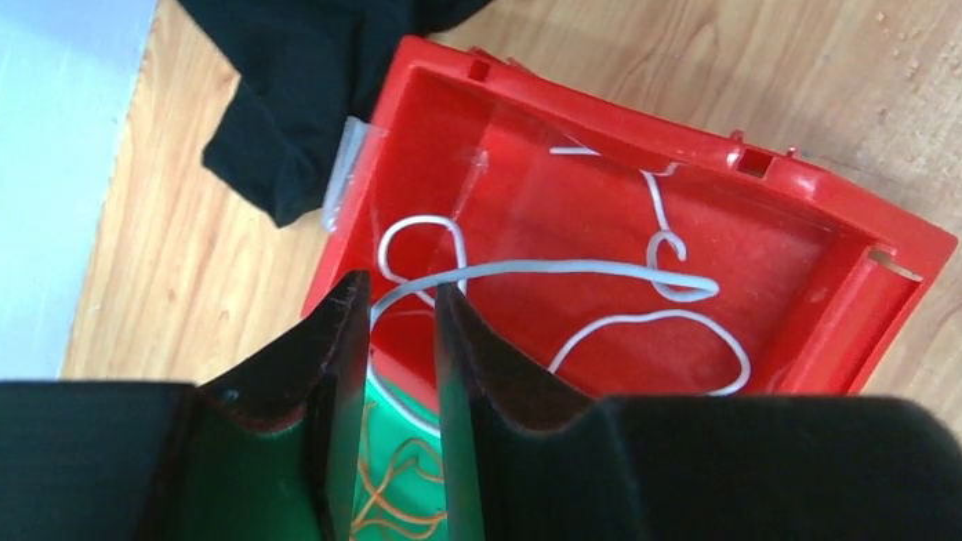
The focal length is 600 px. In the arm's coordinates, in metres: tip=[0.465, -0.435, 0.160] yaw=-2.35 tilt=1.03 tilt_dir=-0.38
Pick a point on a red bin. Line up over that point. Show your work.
Red bin: pixel (871, 279)
Where the gripper would land: (566, 270)
Gap right in the image ≈ 0.103 m
Gap up in the image ≈ 0.004 m
Image right, in the arm's axes = (cos(yaw), sin(yaw)) = (cos(-2.35), sin(-2.35)) = (-0.703, -0.711)
Image up, in the arm's axes = (-sin(yaw), cos(yaw)) = (0.711, -0.703)
Move = gap right × image right + gap up × image up = 0.103 × (-0.703, -0.711) + 0.004 × (0.711, -0.703) = (-0.070, -0.076) m
Target = tip + move = (0.465, -0.435) + (-0.070, -0.076) = (0.395, -0.511) m
Distance to move = √((-0.070)² + (-0.076)²) = 0.103 m
Lined up before moving (within 0.02 m)? 0.103 ≥ 0.02, so no
